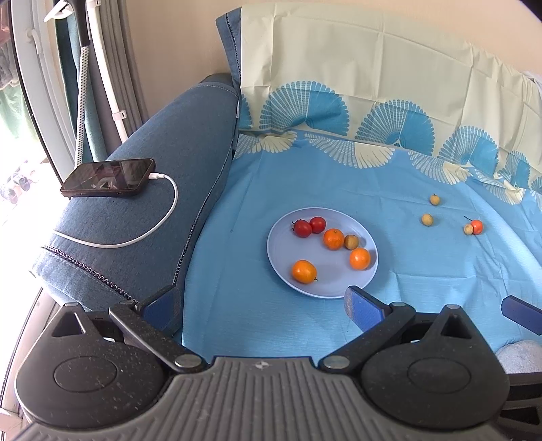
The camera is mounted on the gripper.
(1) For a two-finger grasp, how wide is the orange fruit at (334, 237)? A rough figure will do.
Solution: 38 mm
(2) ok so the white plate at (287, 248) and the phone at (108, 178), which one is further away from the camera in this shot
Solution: the white plate
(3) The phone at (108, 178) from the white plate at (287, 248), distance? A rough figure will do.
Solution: 317 mm
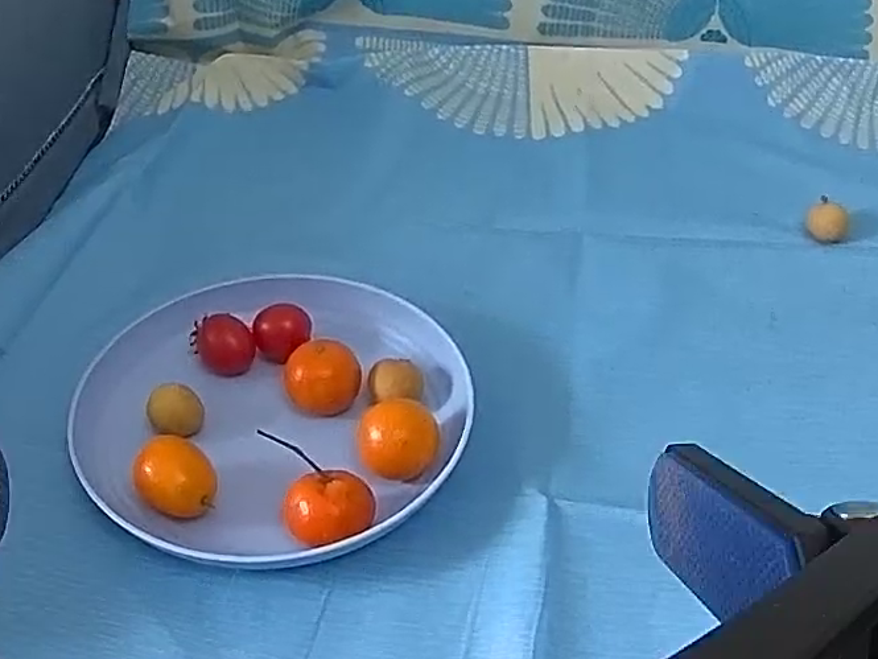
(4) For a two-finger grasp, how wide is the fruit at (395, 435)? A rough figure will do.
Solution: 37 mm
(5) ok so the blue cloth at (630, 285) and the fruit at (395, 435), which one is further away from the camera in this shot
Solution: the blue cloth
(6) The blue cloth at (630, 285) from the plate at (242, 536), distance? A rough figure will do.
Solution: 267 mm
